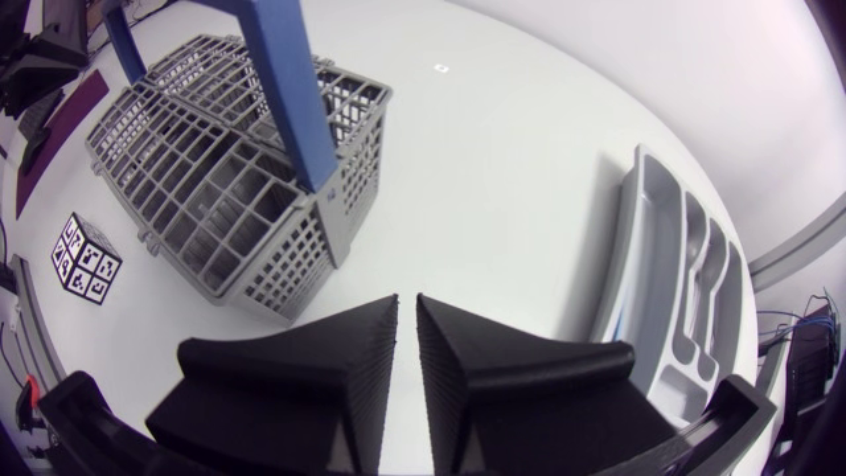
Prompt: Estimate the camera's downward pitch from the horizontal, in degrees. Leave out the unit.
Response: 65

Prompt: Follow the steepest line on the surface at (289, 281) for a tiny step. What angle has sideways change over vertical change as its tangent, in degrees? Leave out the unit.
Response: 1

